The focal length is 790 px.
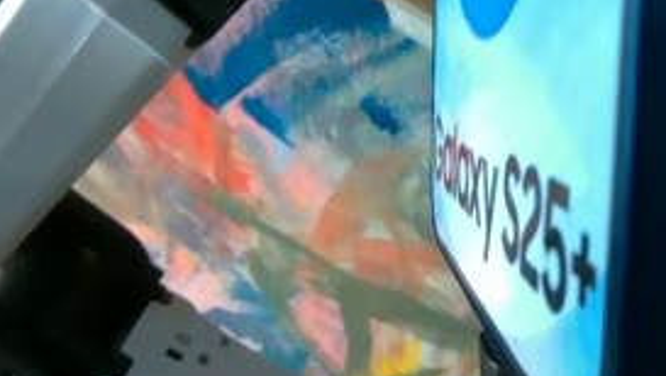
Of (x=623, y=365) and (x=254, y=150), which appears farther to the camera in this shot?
(x=254, y=150)

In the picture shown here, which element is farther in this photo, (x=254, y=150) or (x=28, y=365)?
(x=254, y=150)

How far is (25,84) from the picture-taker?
0.940 ft

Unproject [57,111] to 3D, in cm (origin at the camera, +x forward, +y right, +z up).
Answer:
(28.8, -8.9, 2.5)

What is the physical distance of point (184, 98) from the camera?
1.099 metres

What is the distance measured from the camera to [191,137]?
3.727 ft

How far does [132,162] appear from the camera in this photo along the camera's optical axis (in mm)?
1203

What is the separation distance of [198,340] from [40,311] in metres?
0.073

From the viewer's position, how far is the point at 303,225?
1.170 metres

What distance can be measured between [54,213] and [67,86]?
0.420 ft

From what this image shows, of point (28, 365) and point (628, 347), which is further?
point (28, 365)

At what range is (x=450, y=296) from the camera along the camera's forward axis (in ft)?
3.851

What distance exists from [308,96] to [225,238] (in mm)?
305

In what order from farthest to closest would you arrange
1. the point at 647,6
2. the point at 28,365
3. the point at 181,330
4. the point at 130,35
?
the point at 181,330 > the point at 28,365 > the point at 130,35 > the point at 647,6

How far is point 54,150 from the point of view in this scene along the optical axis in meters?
0.304

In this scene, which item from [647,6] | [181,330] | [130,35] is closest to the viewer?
[647,6]

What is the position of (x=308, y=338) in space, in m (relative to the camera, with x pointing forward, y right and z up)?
(1.321, -0.035, -0.246)

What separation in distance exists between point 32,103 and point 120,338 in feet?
0.486

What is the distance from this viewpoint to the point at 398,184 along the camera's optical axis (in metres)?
1.071

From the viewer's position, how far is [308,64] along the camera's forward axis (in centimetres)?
99.9

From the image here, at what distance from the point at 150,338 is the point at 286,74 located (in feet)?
2.144

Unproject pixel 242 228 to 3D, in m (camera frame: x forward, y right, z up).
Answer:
(1.210, -0.125, -0.060)

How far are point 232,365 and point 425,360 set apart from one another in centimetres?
89.8
